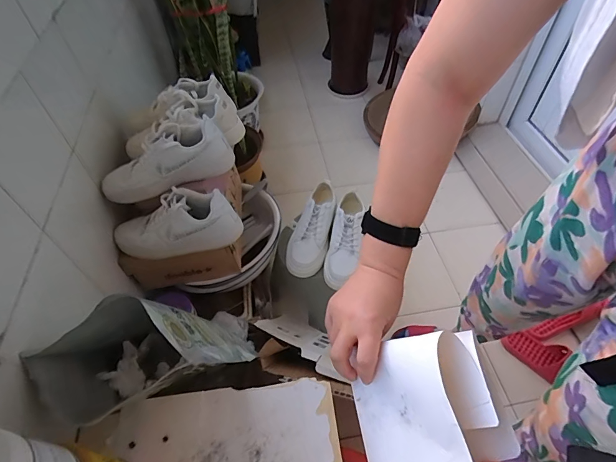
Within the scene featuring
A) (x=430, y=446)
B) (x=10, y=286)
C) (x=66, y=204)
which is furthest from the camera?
(x=66, y=204)

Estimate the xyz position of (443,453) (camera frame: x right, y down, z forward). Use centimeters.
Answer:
(12.2, 20.0, 33.1)

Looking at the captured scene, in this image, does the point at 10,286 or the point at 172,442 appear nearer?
the point at 10,286

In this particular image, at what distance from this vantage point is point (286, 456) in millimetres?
555

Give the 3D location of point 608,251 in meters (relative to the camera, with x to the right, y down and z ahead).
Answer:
(0.324, 0.022, 0.394)

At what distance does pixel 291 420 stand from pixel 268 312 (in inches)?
20.29

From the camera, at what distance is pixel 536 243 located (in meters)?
0.568

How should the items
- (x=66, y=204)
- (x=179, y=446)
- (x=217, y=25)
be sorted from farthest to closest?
(x=217, y=25) → (x=66, y=204) → (x=179, y=446)

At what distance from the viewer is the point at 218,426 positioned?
1.910 feet

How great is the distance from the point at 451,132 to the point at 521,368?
0.930 meters

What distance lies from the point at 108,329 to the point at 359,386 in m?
0.409

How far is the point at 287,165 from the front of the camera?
1.648 meters

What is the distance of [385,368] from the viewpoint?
0.384 meters

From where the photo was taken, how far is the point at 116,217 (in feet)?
2.689

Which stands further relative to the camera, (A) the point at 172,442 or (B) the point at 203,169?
(B) the point at 203,169

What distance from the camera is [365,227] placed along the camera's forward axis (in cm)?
44.5

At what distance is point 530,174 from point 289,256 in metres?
0.970

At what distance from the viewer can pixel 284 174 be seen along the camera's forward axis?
63.33 inches

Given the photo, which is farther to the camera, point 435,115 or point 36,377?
point 36,377

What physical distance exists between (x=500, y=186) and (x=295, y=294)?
2.820 ft

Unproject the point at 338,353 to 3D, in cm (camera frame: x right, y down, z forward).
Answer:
(3.2, 12.9, 38.9)

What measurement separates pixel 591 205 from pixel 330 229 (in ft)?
2.081

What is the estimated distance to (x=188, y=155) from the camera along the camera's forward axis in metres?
0.746
